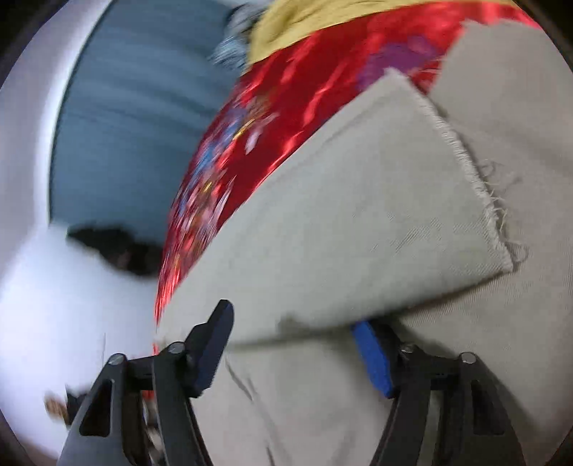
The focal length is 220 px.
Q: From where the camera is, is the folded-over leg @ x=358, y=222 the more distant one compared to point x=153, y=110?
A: no
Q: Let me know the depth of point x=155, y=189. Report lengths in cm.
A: 216.1 cm
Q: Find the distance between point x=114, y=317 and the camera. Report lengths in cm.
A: 161.7 cm
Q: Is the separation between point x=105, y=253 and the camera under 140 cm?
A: no
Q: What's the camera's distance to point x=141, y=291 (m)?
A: 2.083 m
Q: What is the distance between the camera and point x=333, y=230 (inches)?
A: 4.7 in
